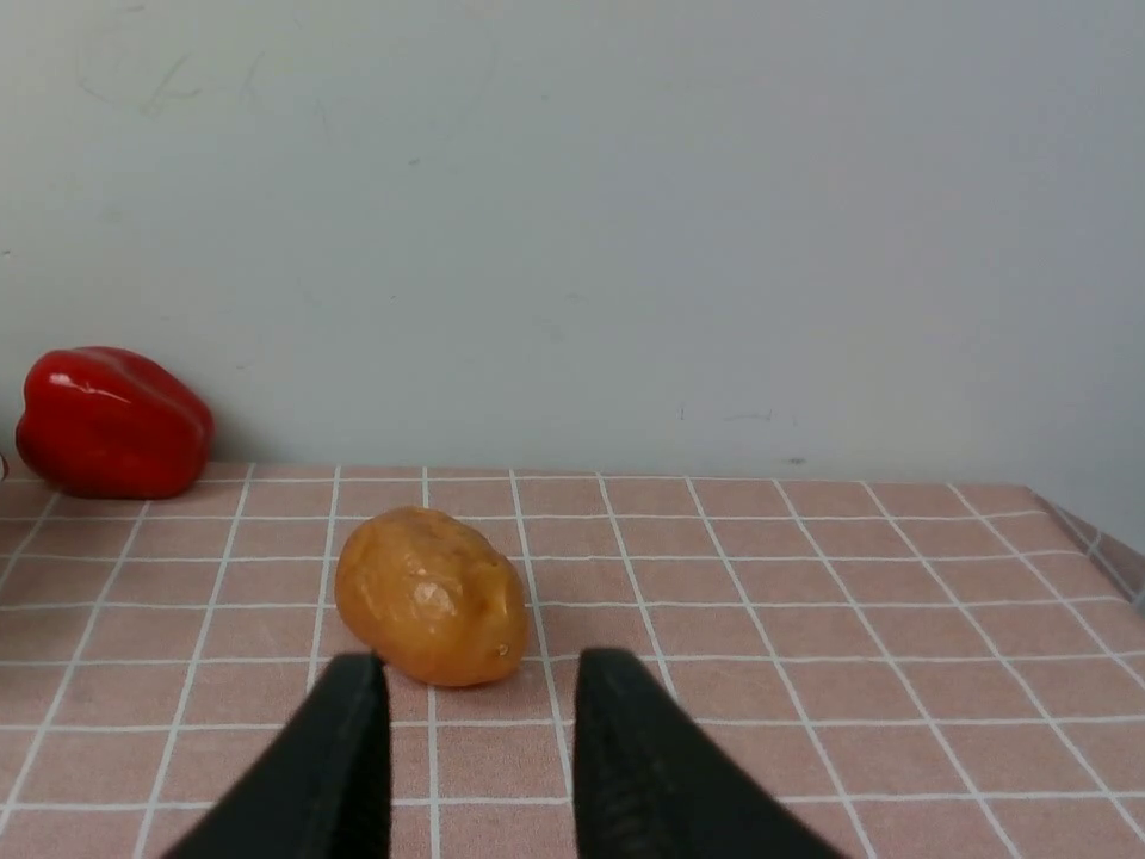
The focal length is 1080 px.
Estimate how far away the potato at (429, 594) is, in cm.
41.7
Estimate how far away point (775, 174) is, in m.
0.511
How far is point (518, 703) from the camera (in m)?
0.397
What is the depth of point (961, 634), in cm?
42.8
